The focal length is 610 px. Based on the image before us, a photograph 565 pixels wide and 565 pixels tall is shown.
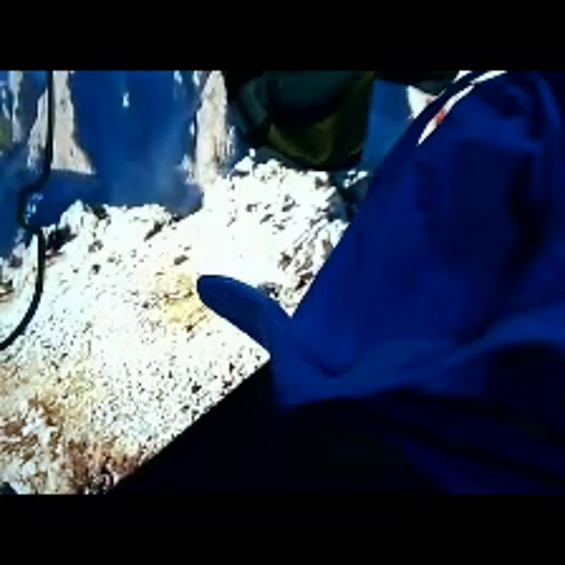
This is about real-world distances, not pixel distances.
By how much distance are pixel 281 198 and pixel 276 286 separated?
5.6cm

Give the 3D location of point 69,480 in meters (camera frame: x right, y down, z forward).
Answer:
(-0.123, 0.120, 0.384)

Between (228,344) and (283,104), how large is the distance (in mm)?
155

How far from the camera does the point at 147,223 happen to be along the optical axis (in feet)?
1.26

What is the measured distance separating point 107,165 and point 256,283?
0.396 ft

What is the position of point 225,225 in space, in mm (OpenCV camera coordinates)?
(-24, -42, 385)

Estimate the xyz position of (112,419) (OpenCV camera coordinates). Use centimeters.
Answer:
(-9.6, 8.1, 38.4)

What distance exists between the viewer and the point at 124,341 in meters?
0.38

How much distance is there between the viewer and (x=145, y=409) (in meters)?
0.38

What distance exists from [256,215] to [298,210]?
0.03 meters

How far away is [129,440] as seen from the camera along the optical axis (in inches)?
15.11

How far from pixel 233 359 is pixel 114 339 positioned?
0.08m

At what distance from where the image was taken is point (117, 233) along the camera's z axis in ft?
1.26

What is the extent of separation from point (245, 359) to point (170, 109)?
165 mm

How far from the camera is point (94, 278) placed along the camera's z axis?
384mm

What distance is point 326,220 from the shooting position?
0.39m

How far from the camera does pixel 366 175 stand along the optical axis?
39.0 centimetres

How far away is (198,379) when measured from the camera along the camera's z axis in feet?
1.26
